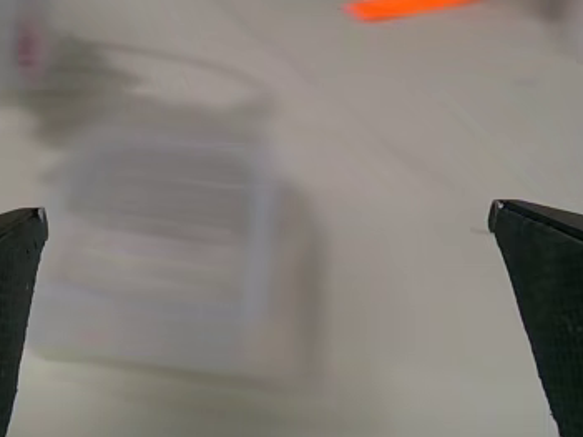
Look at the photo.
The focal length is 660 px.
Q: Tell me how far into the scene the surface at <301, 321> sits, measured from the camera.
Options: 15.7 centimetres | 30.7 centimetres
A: 30.7 centimetres
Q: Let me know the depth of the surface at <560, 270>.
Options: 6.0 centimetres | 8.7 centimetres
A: 8.7 centimetres
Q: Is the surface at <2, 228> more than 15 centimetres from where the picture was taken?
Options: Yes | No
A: No
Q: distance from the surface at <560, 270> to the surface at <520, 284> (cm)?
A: 1.1 centimetres
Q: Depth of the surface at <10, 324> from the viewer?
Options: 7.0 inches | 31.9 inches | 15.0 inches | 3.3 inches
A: 3.3 inches
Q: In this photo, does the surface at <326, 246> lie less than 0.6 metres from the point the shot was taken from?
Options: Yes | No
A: Yes
